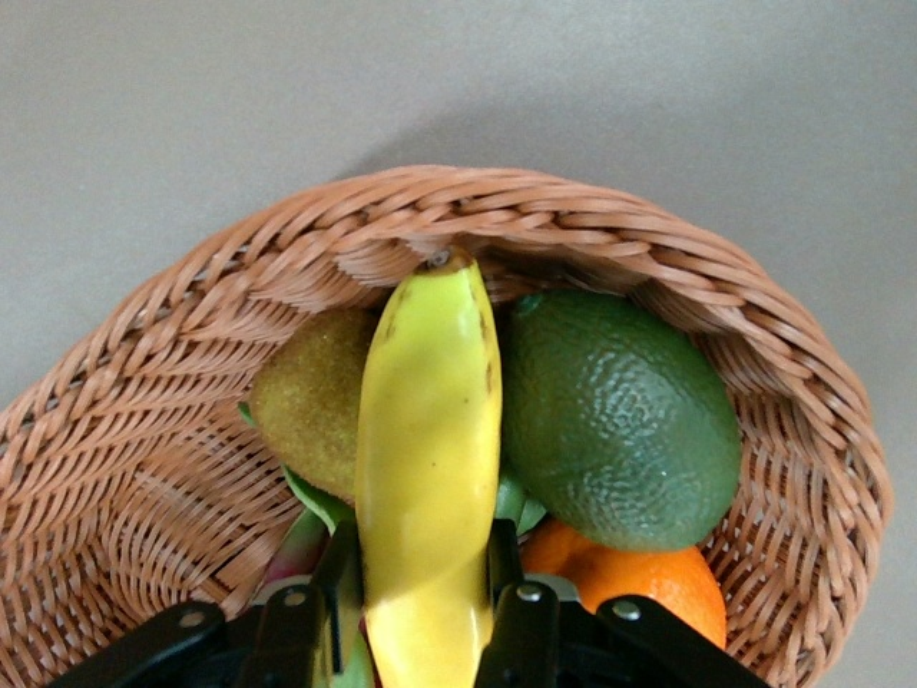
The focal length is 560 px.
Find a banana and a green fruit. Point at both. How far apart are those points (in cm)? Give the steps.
Banana: at (431, 393), depth ≈ 12.8 cm
Green fruit: at (622, 426), depth ≈ 13.7 cm
Gap across the image ≈ 4.7 cm
Depth gap = 13.7 - 12.8 = 0.9 cm
Distance = sqrt(gap across the image^2 + depth gap^2) = sqrt(4.7^2 + 0.9^2) = 4.8 cm
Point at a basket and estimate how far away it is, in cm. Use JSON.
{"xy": [145, 502], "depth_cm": 23.4}
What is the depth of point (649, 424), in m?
0.137
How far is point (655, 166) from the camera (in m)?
0.185
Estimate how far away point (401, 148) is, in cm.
18.7
